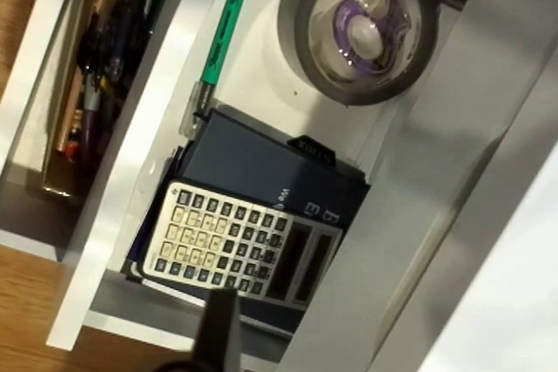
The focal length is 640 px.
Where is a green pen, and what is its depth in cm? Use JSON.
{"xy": [199, 107], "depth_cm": 44.5}
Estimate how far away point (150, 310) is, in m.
0.467
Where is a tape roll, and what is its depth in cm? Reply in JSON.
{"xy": [361, 3], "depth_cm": 41.3}
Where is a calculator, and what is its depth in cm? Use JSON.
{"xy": [234, 244], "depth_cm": 45.6}
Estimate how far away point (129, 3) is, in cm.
49.7
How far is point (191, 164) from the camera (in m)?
0.439
